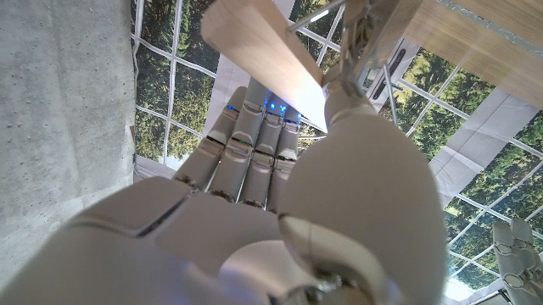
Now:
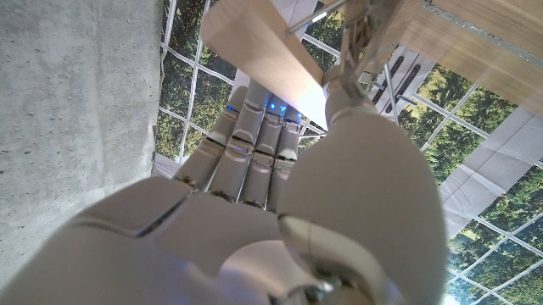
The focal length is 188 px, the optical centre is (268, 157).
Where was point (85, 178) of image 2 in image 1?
[57, 188]
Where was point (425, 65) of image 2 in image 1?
[410, 49]
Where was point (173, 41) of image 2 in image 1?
[145, 31]
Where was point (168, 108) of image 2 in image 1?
[146, 106]
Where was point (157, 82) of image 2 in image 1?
[131, 78]
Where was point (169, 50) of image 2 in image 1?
[141, 42]
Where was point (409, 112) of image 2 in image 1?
[395, 97]
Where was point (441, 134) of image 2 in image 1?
[426, 117]
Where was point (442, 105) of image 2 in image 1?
[426, 89]
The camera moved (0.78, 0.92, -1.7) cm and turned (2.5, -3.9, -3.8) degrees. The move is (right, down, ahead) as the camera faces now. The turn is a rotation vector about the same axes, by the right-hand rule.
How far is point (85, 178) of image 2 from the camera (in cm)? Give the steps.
In image 1: (57, 188)
Lens distortion: small
With the camera's turn undone = (57, 188) rotated by (-2.5, 3.9, 3.8) degrees = (81, 181)
Disparity in x = 81 - 85 = -4 px, too small to triangulate
Estimated depth ≈ 59.8 cm
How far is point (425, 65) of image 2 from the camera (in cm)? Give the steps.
In image 1: (410, 49)
Lens distortion: small, but non-square pixels can throw off triangulation
Estimated depth ≈ 46.8 cm
